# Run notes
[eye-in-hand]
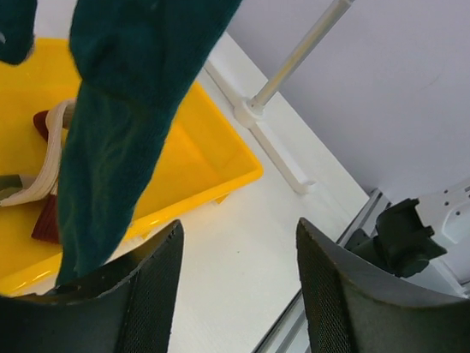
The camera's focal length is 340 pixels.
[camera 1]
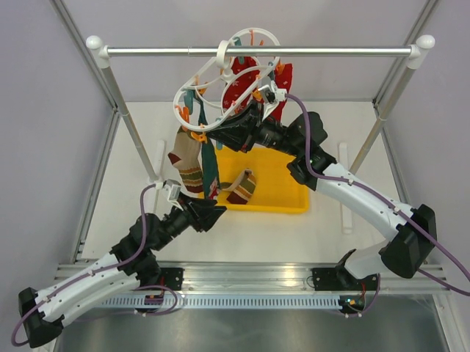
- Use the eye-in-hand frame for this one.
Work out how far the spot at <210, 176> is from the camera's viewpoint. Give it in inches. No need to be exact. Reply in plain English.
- Roughly 19 inches from the viewpoint.
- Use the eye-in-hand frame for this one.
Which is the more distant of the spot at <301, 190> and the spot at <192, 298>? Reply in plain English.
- The spot at <301, 190> is further.
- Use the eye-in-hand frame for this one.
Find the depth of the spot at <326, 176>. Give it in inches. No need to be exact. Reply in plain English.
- It's 27 inches away.
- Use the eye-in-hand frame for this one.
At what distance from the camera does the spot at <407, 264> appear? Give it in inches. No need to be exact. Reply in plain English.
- It's roughly 17 inches from the lens.
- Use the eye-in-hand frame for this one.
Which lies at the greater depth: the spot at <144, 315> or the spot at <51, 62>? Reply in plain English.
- Farther: the spot at <51, 62>
